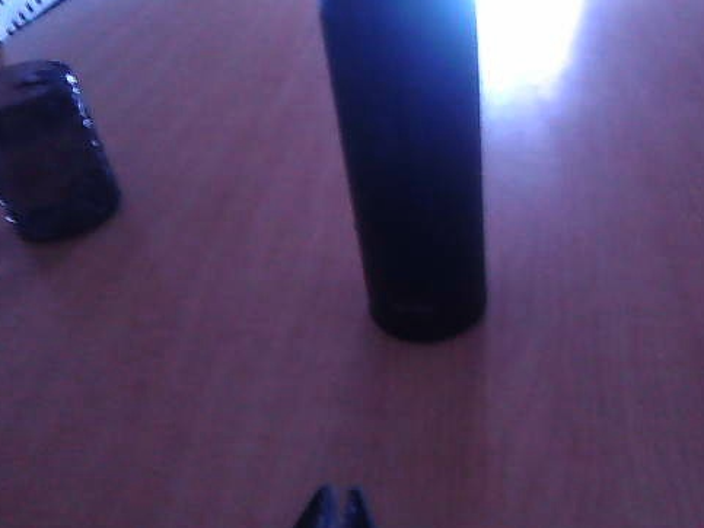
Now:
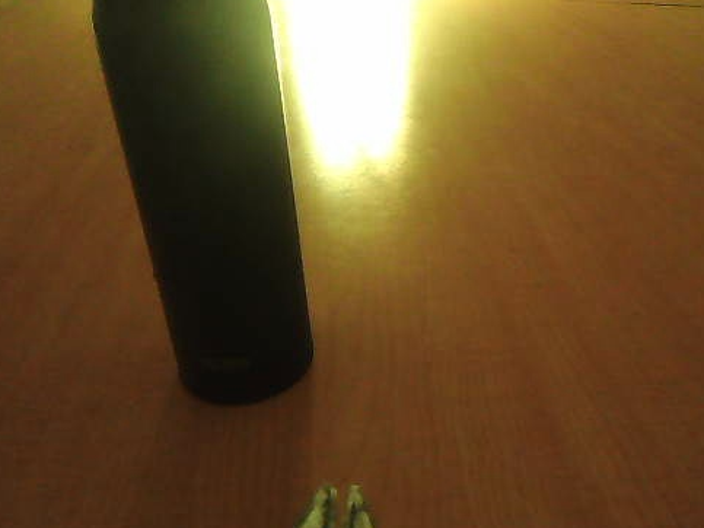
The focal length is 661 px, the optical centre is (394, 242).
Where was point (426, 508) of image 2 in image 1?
[590, 460]
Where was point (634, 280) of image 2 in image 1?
out of view
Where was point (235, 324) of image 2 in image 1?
[424, 276]
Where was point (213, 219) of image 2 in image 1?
[414, 186]
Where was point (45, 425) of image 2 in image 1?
[264, 342]
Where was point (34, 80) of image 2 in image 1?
[229, 6]
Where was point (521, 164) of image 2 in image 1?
out of view
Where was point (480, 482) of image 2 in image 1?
[643, 444]
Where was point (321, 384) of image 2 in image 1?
[494, 332]
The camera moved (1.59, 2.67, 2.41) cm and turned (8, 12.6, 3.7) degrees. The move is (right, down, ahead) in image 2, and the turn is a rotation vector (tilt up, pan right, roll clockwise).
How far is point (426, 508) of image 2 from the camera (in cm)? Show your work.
Match in image 1: (590, 460)
Lens distortion: small
With the camera's turn undone = (590, 460) rotated by (-8, -12.6, -3.7) degrees = (462, 547)
Shift in y = 547 − 508 = 39 px
Pixels from centre = 547 − 242 = 305 px
Depth = (focal length × move down − pixels from centre × move ahead) / shift = (661 × 2.67 − 305 × 2.41) / 39 = (1764.87 − 735.05) / 39 = 1029.82 / 39 = 26.4 cm
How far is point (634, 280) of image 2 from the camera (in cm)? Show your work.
Match in image 1: out of view, so can't triangulate
Estimated depth ≈ 39.5 cm
